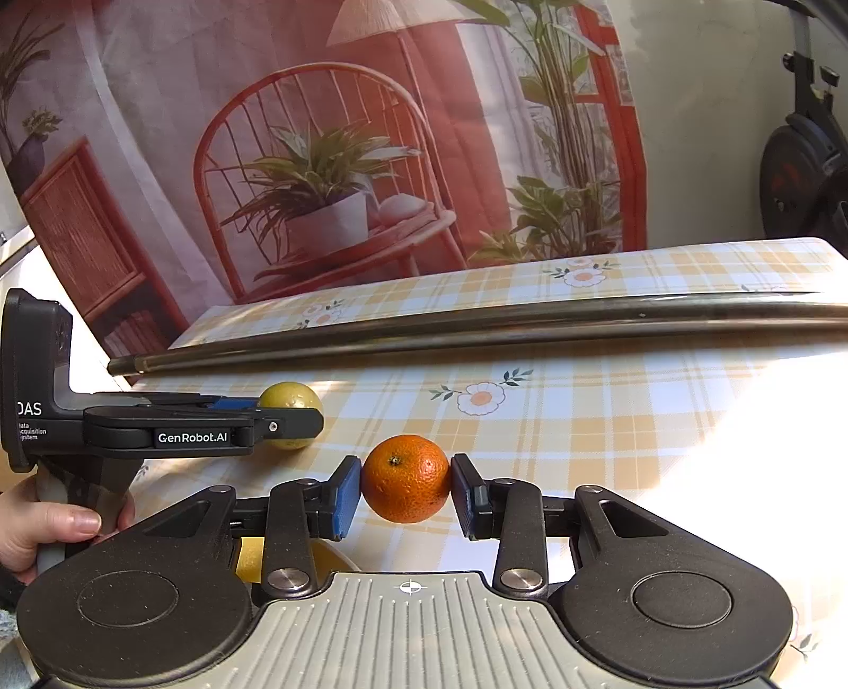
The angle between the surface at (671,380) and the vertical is 90 degrees.
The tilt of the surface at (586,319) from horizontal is 57 degrees.
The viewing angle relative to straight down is 57 degrees.
